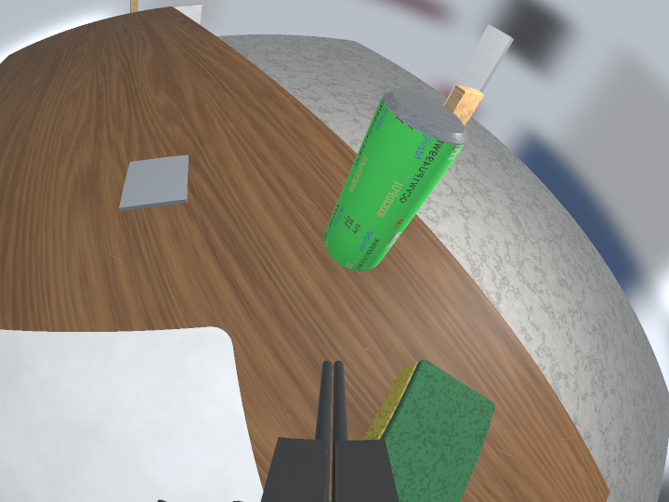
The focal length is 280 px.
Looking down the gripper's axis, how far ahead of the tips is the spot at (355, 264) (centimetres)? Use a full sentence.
Moving straight along its axis, the tool tip reaches the level of the spot at (355, 264) after 7.8 cm.

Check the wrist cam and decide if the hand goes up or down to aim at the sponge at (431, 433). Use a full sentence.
In image space, the end effector points at the sponge at (431, 433) after moving down.

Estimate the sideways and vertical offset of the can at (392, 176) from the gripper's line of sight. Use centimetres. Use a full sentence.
To aim the arm at the can at (392, 176), jog it 3.2 cm right and 10.4 cm up.

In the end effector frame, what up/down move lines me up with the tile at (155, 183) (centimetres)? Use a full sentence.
In the gripper's frame, the tile at (155, 183) sits relative to its pointing line, up or down, at 11.9 cm up.

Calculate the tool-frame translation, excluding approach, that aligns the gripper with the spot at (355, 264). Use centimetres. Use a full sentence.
Centering the claw on the spot at (355, 264) means moving it 1.7 cm right and 4.8 cm up.

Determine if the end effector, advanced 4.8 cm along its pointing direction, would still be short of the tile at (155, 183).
Yes.

